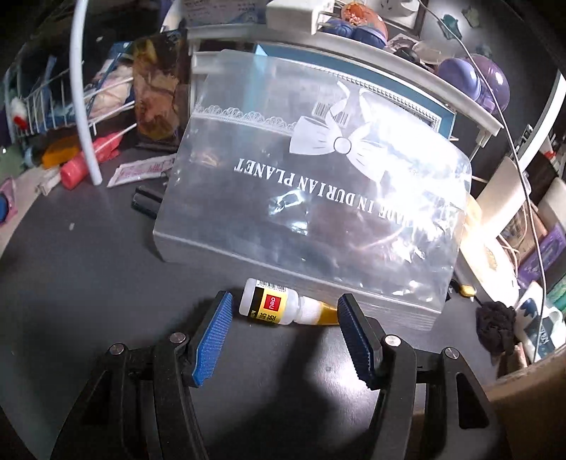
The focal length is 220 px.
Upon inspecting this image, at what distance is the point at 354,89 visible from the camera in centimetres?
13.0

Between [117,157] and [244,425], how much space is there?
0.32 m

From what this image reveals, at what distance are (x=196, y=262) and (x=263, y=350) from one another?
0.07 m

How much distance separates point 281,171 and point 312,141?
29 mm

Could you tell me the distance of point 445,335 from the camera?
0.444ft

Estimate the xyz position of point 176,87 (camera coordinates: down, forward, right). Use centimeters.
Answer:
(-16.9, 17.5, -11.7)

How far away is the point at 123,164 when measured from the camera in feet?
0.66

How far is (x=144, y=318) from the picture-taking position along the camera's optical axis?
0.360 feet

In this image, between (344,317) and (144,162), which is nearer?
(344,317)

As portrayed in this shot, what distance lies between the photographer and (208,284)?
13.5 centimetres

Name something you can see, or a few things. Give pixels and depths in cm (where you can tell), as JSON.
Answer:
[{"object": "small white glue bottle", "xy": [271, 305], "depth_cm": 11.5}, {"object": "clear plastic bag", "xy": [318, 198]}]

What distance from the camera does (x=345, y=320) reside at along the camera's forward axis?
103mm

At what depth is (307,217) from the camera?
0.14 meters

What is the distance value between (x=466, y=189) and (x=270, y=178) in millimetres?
162

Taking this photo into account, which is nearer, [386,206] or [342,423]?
[342,423]

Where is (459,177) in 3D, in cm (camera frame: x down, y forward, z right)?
(-5.3, 13.0, 14.7)

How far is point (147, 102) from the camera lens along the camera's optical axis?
0.613ft

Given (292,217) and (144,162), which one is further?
(144,162)
